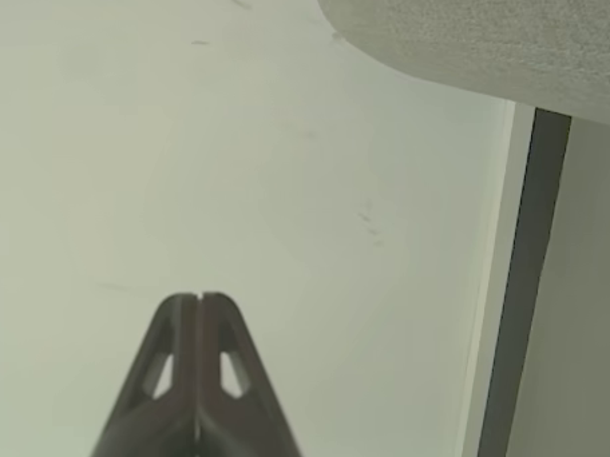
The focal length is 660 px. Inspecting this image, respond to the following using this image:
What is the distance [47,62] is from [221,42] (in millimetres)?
156

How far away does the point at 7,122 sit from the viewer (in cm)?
58.0

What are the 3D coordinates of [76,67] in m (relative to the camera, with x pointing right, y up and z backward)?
(-0.205, 0.145, -0.582)

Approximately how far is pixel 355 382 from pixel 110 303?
30.8cm

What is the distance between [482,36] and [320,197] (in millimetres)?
416

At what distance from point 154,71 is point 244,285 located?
23.6 centimetres

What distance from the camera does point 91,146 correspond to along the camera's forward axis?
608 millimetres

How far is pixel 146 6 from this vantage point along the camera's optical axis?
58.3cm

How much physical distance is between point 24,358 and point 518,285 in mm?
550

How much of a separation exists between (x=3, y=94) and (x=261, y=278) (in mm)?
311

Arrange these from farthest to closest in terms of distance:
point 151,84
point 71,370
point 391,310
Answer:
1. point 391,310
2. point 71,370
3. point 151,84

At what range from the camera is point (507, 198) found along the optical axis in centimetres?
73.2

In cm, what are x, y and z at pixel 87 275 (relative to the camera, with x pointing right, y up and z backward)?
(-22.3, -4.7, -64.9)

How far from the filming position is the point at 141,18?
1.917ft

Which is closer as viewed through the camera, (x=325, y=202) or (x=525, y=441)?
(x=325, y=202)

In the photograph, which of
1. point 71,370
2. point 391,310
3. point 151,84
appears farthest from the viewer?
point 391,310

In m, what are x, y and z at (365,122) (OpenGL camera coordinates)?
(0.056, 0.104, -0.677)

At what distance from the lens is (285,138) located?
2.165ft

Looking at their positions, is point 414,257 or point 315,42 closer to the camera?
point 315,42

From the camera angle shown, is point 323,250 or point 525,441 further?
point 525,441

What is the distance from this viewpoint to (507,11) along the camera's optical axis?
0.25 metres

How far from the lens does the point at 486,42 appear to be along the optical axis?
0.28 m

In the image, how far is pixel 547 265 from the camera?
768 millimetres
